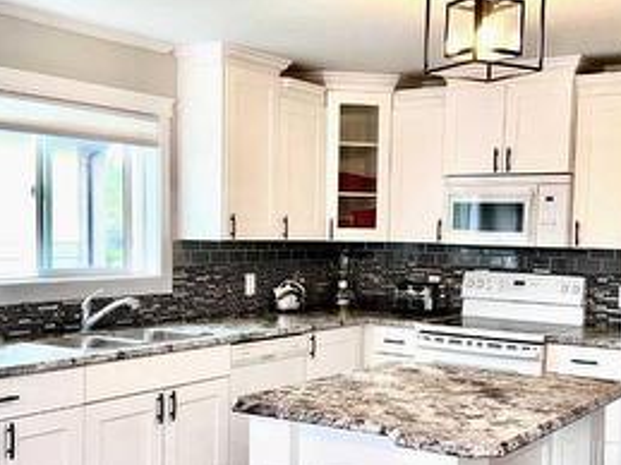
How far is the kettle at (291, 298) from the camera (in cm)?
517.2
